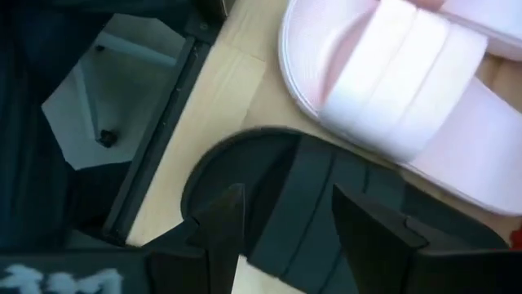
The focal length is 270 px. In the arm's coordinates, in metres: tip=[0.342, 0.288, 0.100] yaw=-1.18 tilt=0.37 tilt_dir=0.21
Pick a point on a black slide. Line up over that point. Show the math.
Black slide: at (289, 166)
Where the gripper would land: (271, 177)
Gap right in the image ≈ 0.011 m
Gap up in the image ≈ 0.008 m
Image right, in the arm's axes = (cos(yaw), sin(yaw)) = (cos(-1.18), sin(-1.18)) = (0.381, -0.925)
Image up, in the arm's axes = (-sin(yaw), cos(yaw)) = (0.925, 0.381)
Move = gap right × image right + gap up × image up = 0.011 × (0.381, -0.925) + 0.008 × (0.925, 0.381) = (0.012, -0.007) m
New position = tip + move = (0.342, 0.288) + (0.012, -0.007) = (0.354, 0.281) m
Distance to move = √(0.012² + (-0.007)²) = 0.014 m
Lined up already (within 0.02 m)? 0.014 < 0.02, so yes
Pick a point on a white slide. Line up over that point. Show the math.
White slide: at (381, 57)
Where the gripper would land: (271, 177)
Gap right in the image ≈ 0.067 m
Gap up in the image ≈ 0.074 m
Image right, in the arm's axes = (cos(yaw), sin(yaw)) = (cos(-1.18), sin(-1.18)) = (0.381, -0.925)
Image up, in the arm's axes = (-sin(yaw), cos(yaw)) = (0.925, 0.381)
Move = gap right × image right + gap up × image up = 0.067 × (0.381, -0.925) + 0.074 × (0.925, 0.381) = (0.094, -0.034) m
New position = tip + move = (0.342, 0.288) + (0.094, -0.034) = (0.436, 0.254) m
Distance to move = √(0.094² + (-0.034)²) = 0.100 m
Lined up already (within 0.02 m)? 0.100 ≥ 0.02, so no
